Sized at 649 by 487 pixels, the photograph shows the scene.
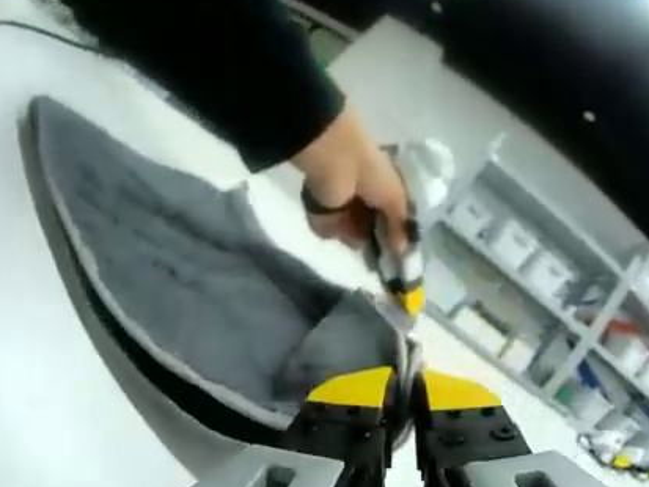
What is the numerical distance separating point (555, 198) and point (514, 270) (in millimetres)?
1277

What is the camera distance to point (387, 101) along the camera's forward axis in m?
3.06

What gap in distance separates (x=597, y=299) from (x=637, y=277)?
66.8 centimetres

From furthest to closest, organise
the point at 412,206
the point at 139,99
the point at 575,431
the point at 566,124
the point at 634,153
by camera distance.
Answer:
the point at 566,124 > the point at 634,153 > the point at 575,431 > the point at 139,99 > the point at 412,206

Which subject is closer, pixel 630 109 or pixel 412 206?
pixel 412 206

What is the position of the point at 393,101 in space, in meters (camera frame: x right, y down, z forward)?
(0.650, -1.416, 3.049)

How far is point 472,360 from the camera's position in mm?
814

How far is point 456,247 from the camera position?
2858mm

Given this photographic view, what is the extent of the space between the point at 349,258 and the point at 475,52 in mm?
3002

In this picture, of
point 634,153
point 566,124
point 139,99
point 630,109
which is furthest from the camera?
point 566,124

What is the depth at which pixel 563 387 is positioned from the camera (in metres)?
2.54

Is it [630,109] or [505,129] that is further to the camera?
[505,129]

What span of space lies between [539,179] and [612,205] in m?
0.94

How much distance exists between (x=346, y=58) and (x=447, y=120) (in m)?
1.26

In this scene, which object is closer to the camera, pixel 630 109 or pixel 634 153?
pixel 630 109

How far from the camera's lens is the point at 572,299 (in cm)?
260.0

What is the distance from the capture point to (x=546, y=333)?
2652mm

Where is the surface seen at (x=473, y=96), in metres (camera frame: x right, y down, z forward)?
(1.457, -1.489, 2.872)

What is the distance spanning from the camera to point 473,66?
9.377ft

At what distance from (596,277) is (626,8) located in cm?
247.7

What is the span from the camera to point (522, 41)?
214.8cm

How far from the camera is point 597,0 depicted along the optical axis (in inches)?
48.48

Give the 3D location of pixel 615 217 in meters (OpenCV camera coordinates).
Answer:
(3.007, -0.223, 2.504)
